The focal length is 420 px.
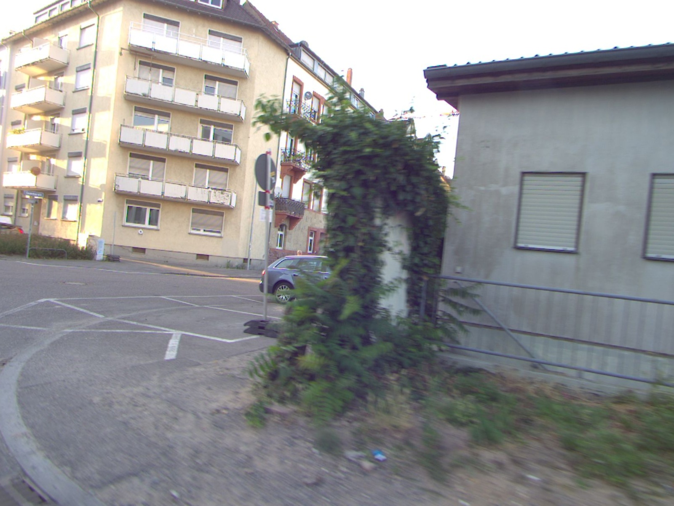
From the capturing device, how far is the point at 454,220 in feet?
19.8

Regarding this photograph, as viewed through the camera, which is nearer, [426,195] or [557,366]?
[426,195]

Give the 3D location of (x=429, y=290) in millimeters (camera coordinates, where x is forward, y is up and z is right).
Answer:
(5080, -449, 1149)

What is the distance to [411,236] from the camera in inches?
192

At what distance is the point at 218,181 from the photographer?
28081 millimetres

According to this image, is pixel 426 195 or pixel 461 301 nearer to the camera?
pixel 426 195

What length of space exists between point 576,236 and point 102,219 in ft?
90.1

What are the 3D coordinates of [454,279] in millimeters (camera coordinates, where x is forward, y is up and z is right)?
(4905, -310, 1414)

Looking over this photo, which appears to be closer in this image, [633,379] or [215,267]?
[633,379]

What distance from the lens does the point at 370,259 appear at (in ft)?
12.6

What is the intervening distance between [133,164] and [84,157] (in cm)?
390

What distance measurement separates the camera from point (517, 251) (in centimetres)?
562

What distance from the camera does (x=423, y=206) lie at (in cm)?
438

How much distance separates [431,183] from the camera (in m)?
4.38

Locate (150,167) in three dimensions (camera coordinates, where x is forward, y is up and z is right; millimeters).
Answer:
(27098, 5177, -11759)

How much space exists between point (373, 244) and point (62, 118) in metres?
33.8

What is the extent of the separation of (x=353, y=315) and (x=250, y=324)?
4.86 m

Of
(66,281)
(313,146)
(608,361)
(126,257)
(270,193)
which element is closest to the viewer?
(313,146)

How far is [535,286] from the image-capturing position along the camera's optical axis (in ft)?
18.0

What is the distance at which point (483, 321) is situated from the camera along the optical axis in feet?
18.8

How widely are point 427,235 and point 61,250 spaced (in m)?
21.7

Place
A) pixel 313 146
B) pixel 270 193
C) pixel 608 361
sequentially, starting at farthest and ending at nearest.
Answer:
pixel 270 193 → pixel 608 361 → pixel 313 146

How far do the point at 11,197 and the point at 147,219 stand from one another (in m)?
15.5
